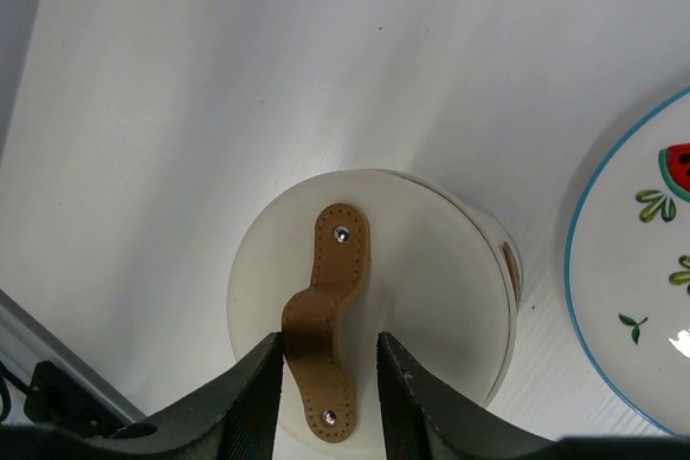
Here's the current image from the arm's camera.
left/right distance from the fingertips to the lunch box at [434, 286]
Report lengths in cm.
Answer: Best guess: 3 cm to the right.
